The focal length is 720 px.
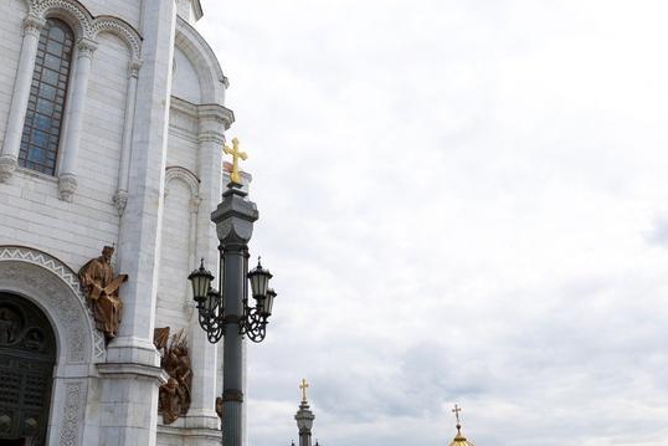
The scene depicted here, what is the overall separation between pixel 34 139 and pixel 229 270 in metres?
8.65

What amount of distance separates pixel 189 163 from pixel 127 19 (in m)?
4.60

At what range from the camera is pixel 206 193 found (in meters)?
22.6

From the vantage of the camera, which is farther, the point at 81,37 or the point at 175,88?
the point at 175,88

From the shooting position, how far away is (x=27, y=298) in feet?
54.9

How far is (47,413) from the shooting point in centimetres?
1624

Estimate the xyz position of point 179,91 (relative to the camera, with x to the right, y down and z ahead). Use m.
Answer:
(-4.91, -4.24, 23.81)

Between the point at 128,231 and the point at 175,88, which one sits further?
the point at 175,88

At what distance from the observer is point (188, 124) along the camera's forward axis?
23478mm

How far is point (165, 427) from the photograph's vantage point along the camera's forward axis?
18.8 meters

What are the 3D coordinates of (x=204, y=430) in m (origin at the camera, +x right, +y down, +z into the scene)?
(-3.32, 5.40, 19.10)

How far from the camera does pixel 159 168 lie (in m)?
19.0

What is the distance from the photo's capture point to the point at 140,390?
16475 millimetres

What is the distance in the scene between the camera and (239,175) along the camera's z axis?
1428 cm

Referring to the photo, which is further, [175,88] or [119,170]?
[175,88]

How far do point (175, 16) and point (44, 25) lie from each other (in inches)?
154

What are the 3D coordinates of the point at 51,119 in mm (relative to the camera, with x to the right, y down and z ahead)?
(-6980, -2567, 18656)

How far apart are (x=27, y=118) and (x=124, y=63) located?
318 centimetres

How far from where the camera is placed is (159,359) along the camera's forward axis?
17.0 meters

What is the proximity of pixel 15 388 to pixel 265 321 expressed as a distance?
7305mm

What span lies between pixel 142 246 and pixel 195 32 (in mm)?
9421
